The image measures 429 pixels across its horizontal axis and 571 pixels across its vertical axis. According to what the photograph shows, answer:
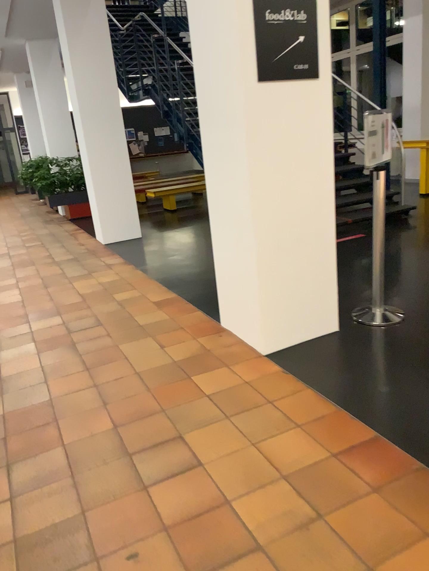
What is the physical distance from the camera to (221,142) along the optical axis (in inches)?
111

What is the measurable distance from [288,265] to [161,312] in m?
1.37

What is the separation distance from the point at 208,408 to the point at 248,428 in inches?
11.1

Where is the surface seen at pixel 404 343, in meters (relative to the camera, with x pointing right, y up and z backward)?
(1.16, -0.39, -2.88)

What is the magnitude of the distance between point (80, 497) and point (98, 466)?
18 centimetres

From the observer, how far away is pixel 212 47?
262 centimetres

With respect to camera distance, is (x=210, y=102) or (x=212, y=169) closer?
(x=210, y=102)

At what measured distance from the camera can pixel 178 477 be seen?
195 centimetres

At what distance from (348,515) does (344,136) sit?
2098 millimetres

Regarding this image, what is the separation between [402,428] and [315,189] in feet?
4.70

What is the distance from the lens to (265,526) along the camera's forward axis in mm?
1660

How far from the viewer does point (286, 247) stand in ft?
9.42

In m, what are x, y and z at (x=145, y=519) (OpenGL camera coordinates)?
(-0.25, -0.90, -1.76)

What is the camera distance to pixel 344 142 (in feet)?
9.41

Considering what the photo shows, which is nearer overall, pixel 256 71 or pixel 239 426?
pixel 239 426

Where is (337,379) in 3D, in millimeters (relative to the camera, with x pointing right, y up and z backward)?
(674, -545, -2574)

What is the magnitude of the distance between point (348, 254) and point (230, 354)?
2.13m

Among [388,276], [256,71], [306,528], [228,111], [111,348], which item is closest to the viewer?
[306,528]

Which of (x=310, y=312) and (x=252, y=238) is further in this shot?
(x=310, y=312)

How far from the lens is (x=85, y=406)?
2.58 meters

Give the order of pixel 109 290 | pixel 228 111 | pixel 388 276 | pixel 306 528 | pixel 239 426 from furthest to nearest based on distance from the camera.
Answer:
pixel 109 290 > pixel 388 276 > pixel 228 111 > pixel 239 426 > pixel 306 528

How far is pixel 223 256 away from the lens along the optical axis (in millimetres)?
3172

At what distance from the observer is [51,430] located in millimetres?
2391
